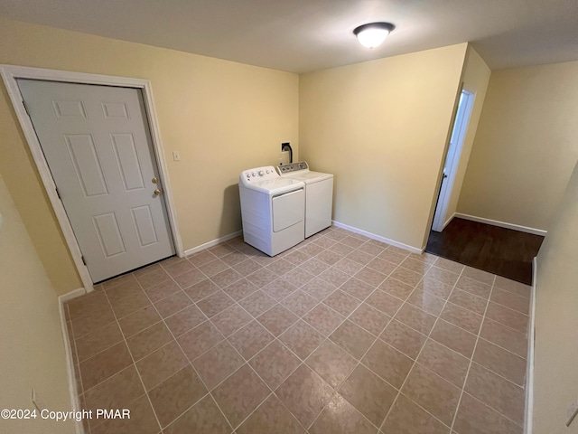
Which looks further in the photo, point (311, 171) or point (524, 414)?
point (311, 171)

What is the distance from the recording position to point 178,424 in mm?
1296

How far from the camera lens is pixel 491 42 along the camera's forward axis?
2113mm

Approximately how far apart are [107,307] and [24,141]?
1543 millimetres

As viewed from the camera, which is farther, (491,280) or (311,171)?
(311,171)

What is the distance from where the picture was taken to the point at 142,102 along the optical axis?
2322 millimetres

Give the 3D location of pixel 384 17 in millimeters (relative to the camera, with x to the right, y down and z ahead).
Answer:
(686, -1433, 1642)

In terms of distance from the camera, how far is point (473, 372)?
1557 millimetres

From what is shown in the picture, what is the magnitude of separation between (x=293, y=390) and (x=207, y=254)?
203 cm

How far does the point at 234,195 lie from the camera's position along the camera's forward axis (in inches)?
130

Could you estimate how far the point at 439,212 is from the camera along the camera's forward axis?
11.5 feet

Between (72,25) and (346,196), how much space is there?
3.29 m

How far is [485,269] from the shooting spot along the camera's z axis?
8.59 feet

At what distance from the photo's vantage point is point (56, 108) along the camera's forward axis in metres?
1.92

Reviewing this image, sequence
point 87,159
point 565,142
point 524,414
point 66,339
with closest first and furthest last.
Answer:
1. point 524,414
2. point 66,339
3. point 87,159
4. point 565,142

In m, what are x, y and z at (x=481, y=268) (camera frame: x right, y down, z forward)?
(2.24, 0.59, 2.65)

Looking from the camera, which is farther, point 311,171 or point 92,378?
point 311,171

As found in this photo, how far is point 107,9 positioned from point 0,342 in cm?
194

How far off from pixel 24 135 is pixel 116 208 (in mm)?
859

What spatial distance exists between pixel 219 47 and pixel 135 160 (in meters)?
1.44

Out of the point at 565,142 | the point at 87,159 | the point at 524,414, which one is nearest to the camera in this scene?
the point at 524,414

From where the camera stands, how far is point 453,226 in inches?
148

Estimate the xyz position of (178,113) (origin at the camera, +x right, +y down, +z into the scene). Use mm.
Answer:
(-1228, -1147, 2531)
